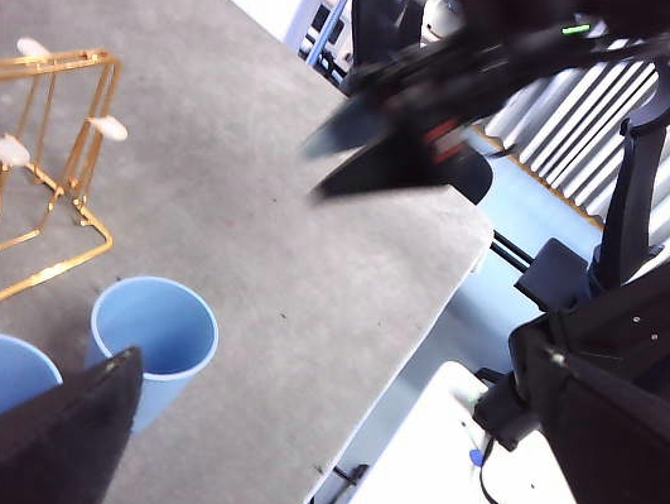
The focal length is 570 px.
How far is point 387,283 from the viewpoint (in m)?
0.724

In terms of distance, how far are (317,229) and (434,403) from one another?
256 mm

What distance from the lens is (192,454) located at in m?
0.453

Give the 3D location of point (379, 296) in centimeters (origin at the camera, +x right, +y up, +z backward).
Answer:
(5.4, -5.4, -69.7)

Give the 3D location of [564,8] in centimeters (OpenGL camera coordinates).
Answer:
(12.4, 13.2, -31.1)

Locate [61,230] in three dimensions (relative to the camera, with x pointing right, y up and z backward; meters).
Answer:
(-0.253, 0.020, -0.533)

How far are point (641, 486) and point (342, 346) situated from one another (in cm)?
52.3

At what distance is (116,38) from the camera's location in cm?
78.7

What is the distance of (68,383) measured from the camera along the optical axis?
109 millimetres

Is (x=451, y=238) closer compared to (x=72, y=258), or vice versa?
(x=72, y=258)

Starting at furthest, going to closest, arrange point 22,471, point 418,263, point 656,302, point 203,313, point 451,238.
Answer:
1. point 451,238
2. point 418,263
3. point 656,302
4. point 203,313
5. point 22,471

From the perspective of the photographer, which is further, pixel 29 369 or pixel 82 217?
pixel 82 217

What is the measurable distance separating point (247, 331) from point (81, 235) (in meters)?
0.180

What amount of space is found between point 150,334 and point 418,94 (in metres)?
0.268

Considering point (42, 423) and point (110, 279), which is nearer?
point (42, 423)

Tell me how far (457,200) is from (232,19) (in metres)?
0.503

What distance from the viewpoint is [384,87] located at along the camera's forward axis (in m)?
0.345

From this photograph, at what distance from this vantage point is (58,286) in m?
0.493

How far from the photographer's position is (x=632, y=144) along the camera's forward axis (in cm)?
164.3

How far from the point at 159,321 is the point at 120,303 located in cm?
3.7

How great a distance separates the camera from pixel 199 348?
16.38 inches

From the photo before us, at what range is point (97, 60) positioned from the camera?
436 millimetres

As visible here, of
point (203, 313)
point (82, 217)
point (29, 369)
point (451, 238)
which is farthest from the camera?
point (451, 238)
